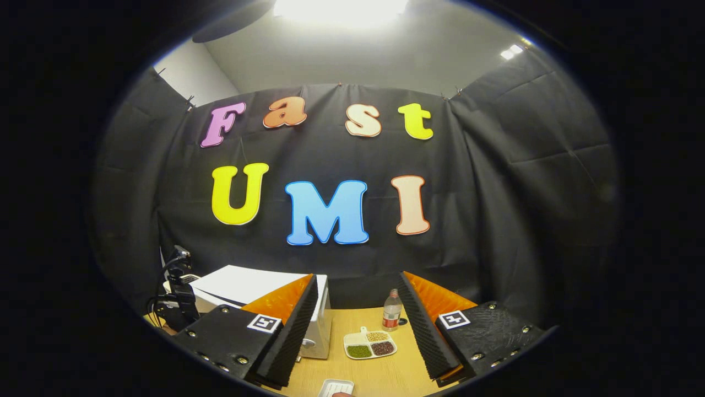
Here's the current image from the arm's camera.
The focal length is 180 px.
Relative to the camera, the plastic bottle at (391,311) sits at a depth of 18 in.
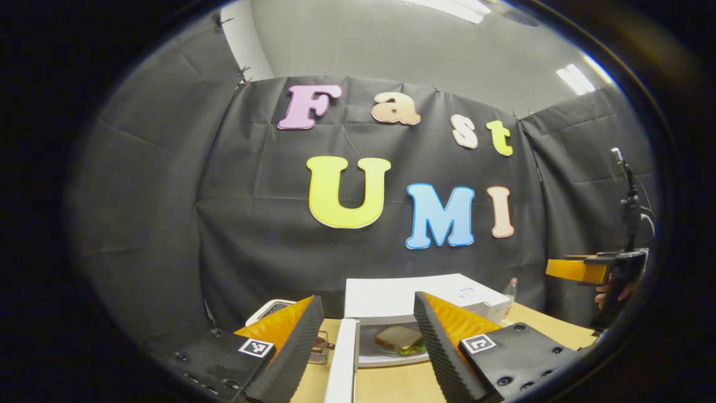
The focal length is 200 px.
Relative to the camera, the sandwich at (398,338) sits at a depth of 18 in.
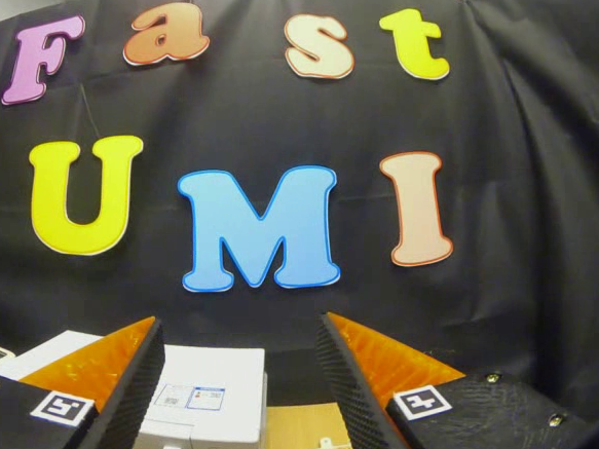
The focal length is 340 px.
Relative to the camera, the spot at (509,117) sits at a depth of 29 in.
